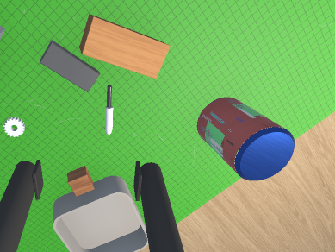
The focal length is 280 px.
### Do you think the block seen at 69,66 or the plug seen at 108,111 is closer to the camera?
the block

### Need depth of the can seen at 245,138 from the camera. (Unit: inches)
approx. 13.8 inches

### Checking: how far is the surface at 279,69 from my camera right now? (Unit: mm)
approx. 454 millimeters

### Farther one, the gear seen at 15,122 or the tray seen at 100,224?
the tray

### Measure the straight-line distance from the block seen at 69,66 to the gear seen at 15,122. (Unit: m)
approx. 0.105 meters

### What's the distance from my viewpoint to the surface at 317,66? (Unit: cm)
approx. 47.5 centimeters

